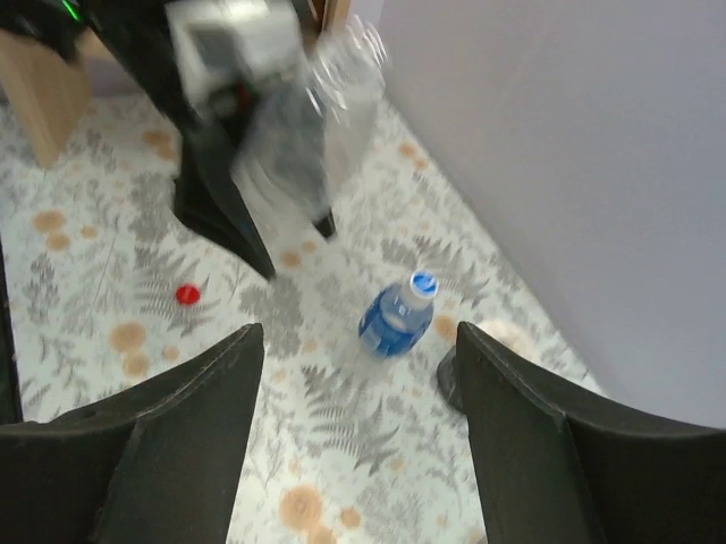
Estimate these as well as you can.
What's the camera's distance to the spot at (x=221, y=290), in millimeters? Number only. 607
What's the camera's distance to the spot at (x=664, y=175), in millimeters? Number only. 537
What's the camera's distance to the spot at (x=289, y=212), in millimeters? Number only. 281
